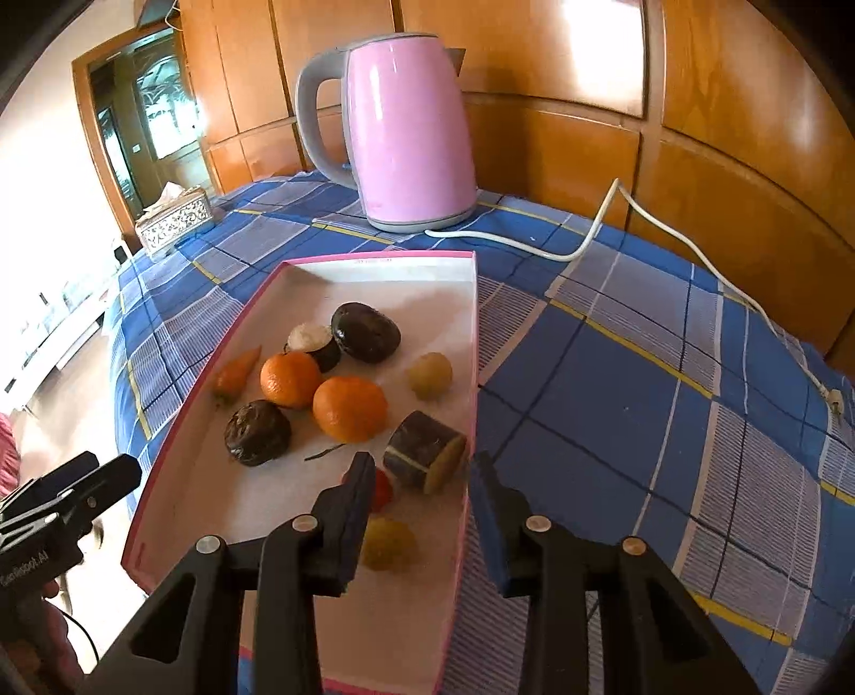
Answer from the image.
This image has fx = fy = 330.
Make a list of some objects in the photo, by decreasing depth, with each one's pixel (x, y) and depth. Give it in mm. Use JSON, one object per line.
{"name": "silver tissue box", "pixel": [158, 230], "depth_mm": 453}
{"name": "pink electric kettle", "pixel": [409, 148], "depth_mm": 284}
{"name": "orange carrot", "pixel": [230, 381], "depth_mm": 206}
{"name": "black avocado", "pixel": [361, 332], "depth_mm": 205}
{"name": "yellow-brown potato", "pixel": [430, 376], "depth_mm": 191}
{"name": "orange fruit", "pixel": [290, 379], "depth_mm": 182}
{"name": "black avocado", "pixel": [259, 432], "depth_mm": 167}
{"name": "orange fruit", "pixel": [349, 409], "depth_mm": 163}
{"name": "red tomato", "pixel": [383, 494], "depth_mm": 148}
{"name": "yellow-brown potato", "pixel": [388, 544], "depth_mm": 126}
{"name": "white tray", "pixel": [389, 633], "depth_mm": 117}

